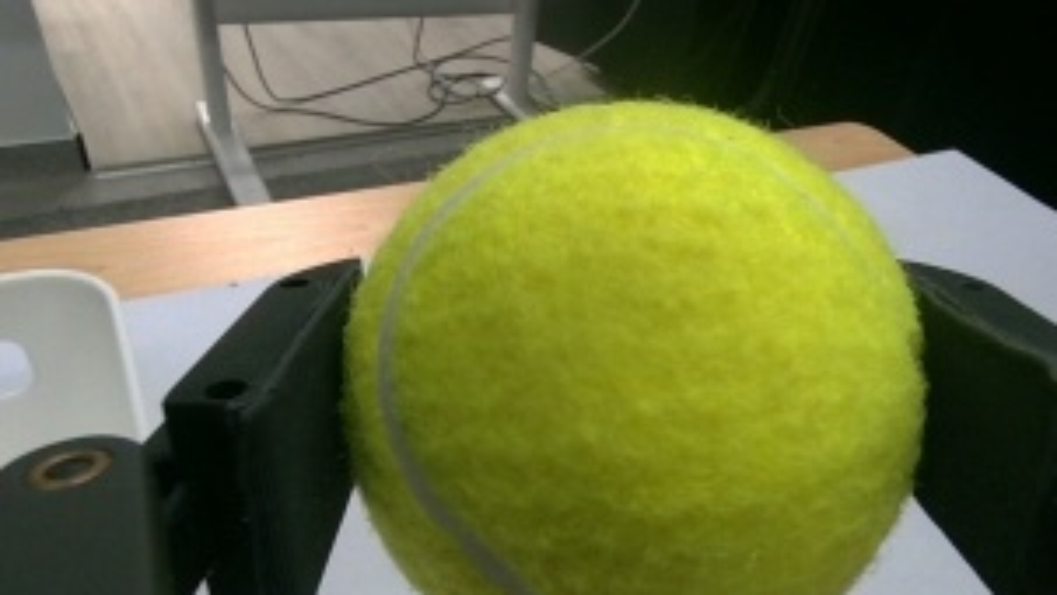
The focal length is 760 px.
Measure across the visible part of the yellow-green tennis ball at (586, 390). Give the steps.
True span ≈ 7.0 cm
Edge pixels: (348, 390), (925, 390)
Span in pixels = 925 − 348 = 577 px
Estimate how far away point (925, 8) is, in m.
1.351
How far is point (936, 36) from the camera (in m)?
1.349
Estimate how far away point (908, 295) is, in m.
0.096
